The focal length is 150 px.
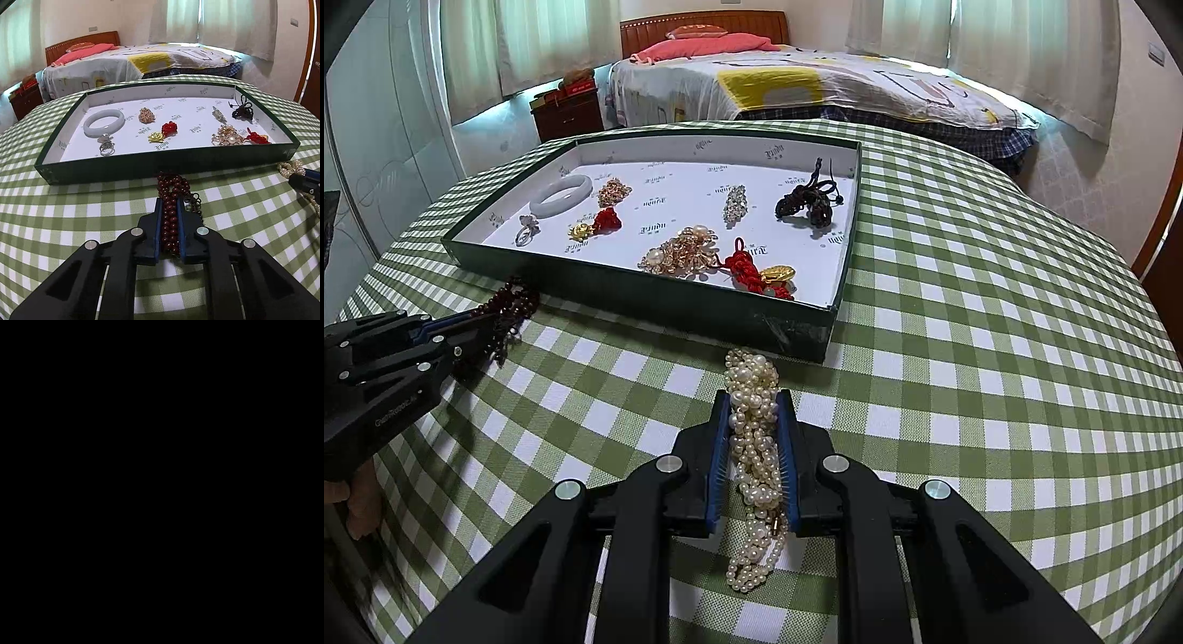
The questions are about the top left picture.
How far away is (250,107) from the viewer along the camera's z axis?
222 mm

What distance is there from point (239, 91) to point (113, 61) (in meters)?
0.50

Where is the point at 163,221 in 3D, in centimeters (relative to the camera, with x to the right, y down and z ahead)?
(0.2, 4.3, 10.1)

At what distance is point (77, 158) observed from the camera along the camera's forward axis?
6.86 inches

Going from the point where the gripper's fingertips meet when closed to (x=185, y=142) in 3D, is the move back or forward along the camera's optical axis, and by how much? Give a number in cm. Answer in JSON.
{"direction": "forward", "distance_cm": 5.8}

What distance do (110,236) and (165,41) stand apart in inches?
85.30

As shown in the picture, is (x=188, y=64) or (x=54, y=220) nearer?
(x=54, y=220)

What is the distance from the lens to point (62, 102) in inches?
13.39

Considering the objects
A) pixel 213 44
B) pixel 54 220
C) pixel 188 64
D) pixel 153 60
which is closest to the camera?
pixel 54 220

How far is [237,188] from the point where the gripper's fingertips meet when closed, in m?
0.07

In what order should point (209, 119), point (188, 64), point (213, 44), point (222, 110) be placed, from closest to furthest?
1. point (209, 119)
2. point (222, 110)
3. point (188, 64)
4. point (213, 44)

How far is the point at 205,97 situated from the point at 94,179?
0.27m

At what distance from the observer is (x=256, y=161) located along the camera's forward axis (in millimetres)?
151

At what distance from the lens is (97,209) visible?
0.416ft

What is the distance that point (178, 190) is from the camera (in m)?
0.12

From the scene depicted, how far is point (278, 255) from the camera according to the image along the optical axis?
0.08 m

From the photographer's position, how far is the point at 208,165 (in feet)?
0.48

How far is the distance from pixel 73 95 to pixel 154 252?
18.07 inches

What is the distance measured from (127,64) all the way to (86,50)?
172.6 cm

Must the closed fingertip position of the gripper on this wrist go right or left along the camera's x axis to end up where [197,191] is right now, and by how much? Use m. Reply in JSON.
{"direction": "right", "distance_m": 0.027}

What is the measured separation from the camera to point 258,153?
0.459 feet

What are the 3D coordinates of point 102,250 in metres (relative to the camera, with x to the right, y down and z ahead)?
(-0.032, 0.048, 0.066)

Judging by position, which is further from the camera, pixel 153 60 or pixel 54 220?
pixel 153 60

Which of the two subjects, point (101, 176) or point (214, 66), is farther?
point (214, 66)

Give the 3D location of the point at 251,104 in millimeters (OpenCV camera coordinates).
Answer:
(162, -102, 222)

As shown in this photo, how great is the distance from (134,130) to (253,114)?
0.22 meters

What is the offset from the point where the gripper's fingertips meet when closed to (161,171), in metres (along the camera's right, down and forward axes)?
(-0.007, -0.028, 0.013)
